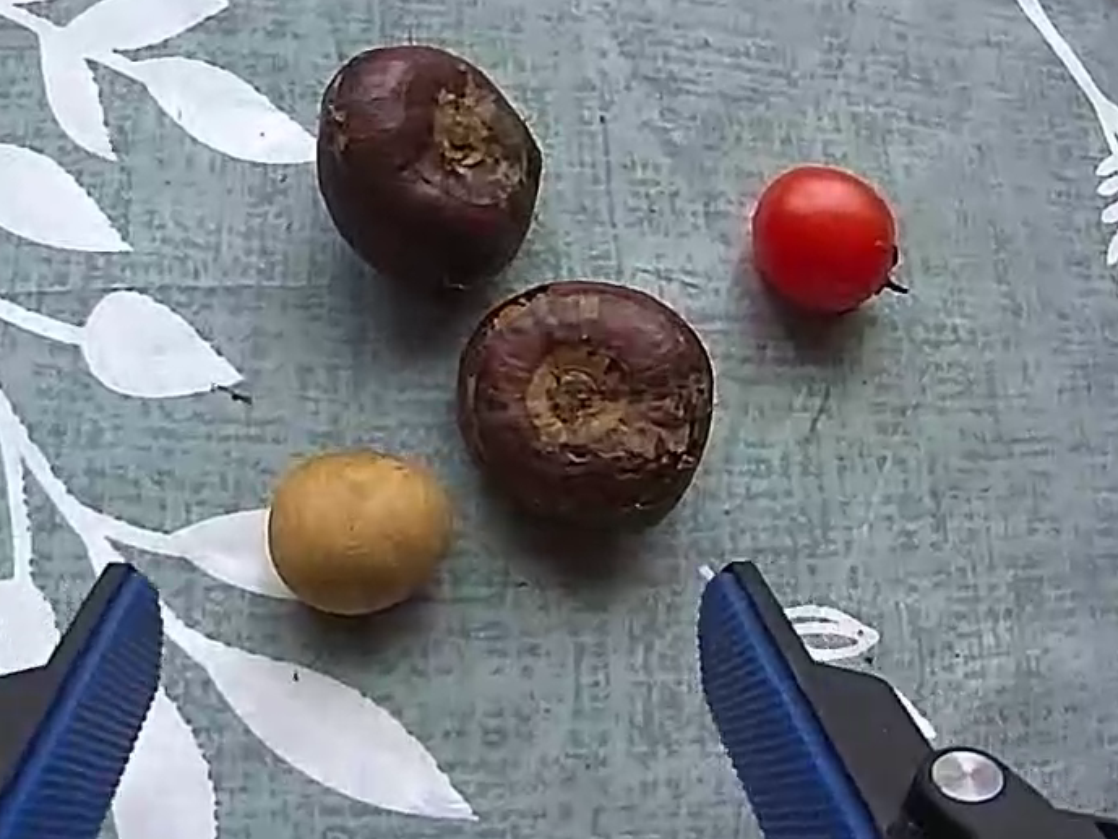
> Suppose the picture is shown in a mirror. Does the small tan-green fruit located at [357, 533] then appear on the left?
no
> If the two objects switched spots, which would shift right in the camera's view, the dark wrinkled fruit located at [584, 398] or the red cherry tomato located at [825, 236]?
the dark wrinkled fruit
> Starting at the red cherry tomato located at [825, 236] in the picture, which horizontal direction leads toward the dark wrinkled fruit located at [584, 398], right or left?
left
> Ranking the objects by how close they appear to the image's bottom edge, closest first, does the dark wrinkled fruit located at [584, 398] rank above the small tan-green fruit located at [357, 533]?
no
